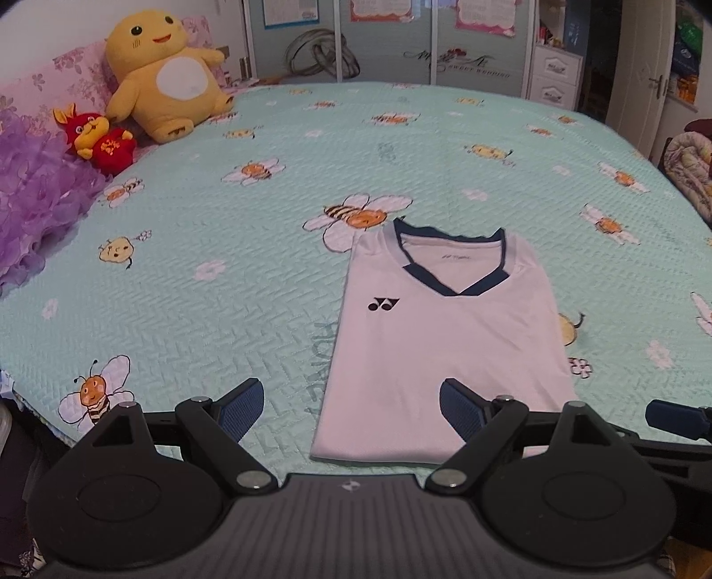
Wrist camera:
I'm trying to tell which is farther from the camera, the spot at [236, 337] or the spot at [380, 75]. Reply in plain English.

Between the spot at [236, 337] and the spot at [380, 75], the object deeper in the scene is the spot at [380, 75].

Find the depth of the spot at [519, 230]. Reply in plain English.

The camera's distance to the spot at [519, 230] comes out to 0.501 m.

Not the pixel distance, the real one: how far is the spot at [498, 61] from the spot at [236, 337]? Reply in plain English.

The Euclidean distance from the spot at [498, 61] to the spot at [236, 337] measures 2.409 m.

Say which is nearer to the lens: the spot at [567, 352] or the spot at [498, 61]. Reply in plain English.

Out of the spot at [567, 352] and the spot at [498, 61], closest to the camera is the spot at [567, 352].

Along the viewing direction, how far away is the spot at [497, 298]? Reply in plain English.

The camera sees the spot at [497, 298] at a depth of 0.379 m.

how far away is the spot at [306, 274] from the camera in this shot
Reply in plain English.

The estimated depth of the spot at [306, 274] from the camera is 0.447 m.

